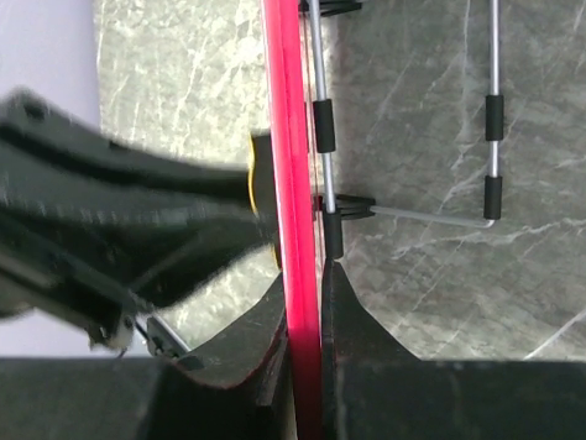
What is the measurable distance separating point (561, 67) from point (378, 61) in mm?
126

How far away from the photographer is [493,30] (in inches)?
10.48

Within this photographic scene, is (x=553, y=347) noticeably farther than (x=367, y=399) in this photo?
Yes

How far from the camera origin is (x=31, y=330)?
0.882m

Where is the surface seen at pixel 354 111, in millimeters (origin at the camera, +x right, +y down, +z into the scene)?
(46, -82, 362)

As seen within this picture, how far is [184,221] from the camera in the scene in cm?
20.2

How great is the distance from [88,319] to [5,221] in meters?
0.058

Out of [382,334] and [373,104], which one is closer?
[382,334]

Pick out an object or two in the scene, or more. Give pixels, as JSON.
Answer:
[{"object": "wire stand", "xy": [474, 95]}]

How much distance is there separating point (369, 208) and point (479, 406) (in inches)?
13.60

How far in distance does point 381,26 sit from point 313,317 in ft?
0.922

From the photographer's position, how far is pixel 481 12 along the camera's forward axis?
270 millimetres

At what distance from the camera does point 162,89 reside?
0.585 meters

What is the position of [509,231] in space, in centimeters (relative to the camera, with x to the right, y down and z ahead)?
(13.3, 0.7, 28.8)

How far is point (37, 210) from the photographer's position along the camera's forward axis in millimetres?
184

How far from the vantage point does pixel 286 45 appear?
8.2 cm

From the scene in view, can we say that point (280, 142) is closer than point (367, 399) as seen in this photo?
No

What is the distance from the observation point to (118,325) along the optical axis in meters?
0.227
